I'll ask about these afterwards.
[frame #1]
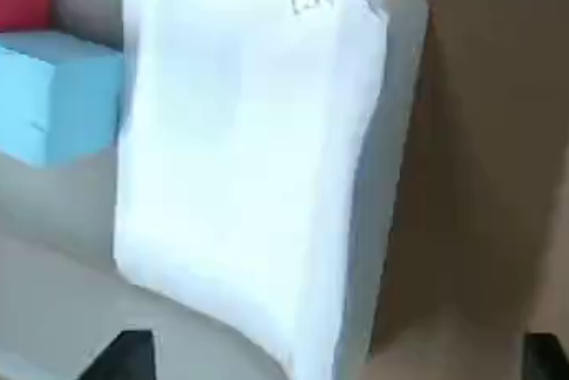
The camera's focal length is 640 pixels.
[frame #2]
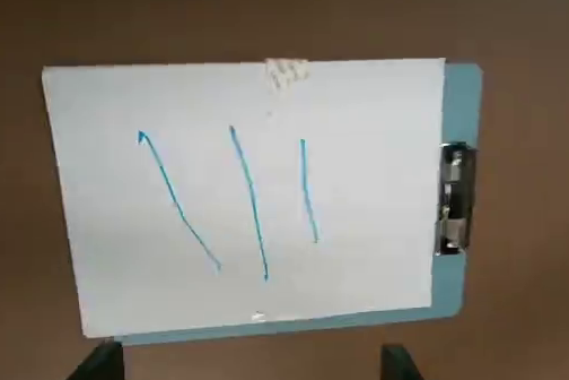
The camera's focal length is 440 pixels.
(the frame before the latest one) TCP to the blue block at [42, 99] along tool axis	19 centimetres
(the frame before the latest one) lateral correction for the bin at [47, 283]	left
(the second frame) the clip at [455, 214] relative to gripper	16 centimetres to the right, then 2 centimetres up, then 23 centimetres forward
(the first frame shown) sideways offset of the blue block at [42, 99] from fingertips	17 centimetres to the left
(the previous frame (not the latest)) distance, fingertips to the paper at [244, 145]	23 centimetres
